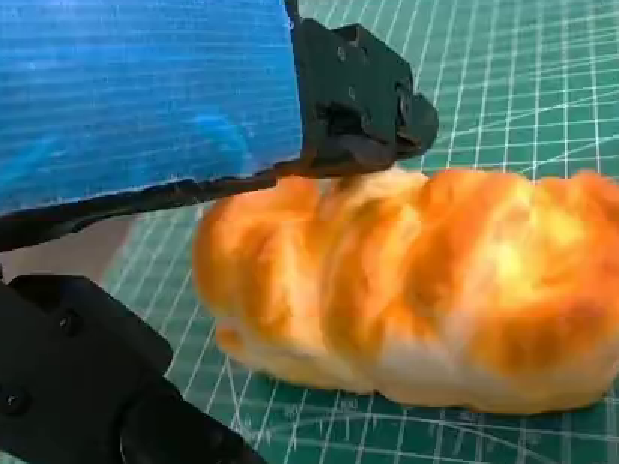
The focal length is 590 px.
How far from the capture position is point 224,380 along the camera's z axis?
17.3cm

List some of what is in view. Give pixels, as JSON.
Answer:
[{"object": "loaf", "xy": [421, 292]}]

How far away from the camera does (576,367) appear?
112 millimetres

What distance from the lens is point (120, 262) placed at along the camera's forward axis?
23.2 cm

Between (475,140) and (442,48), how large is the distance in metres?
0.071

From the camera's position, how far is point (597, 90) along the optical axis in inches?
8.40

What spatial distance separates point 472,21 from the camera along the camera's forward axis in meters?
0.276

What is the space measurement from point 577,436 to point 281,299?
7.4 centimetres

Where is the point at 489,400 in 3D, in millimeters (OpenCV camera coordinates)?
(38, 36, 124)

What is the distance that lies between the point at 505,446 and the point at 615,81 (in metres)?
0.144

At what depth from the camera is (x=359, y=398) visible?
0.510 ft

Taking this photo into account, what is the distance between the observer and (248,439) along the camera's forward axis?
0.516 feet

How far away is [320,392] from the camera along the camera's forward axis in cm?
16.1

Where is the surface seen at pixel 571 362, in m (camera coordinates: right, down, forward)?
(0.050, 0.025, 0.112)

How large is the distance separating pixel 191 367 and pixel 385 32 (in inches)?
7.66
